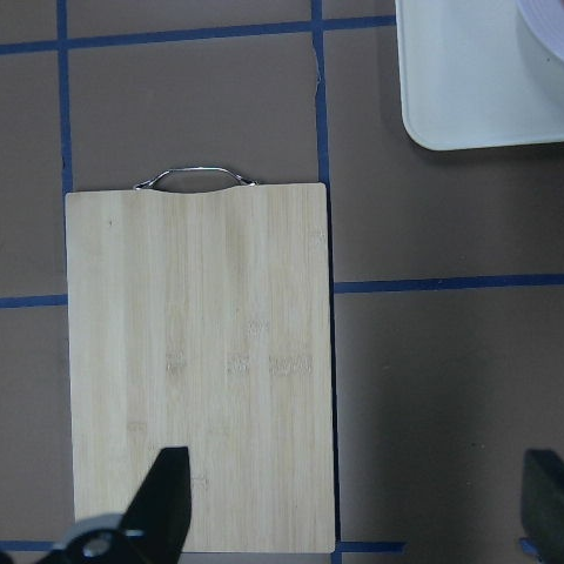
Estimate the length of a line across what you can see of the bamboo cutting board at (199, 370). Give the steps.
Actual size ≈ 24.8 cm
Edges: (70, 374), (331, 367)
Size in pixels = √((331 − 70)² + (374 − 367)²) = 261 px
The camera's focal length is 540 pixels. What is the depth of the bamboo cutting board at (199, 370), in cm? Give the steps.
Depth = focal length × actual size ÷ size in pixels = 540 × 24.8 ÷ 261 = 51.3 cm
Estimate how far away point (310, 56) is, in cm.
49.6
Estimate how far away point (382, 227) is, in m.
0.493
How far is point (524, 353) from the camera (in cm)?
48.2
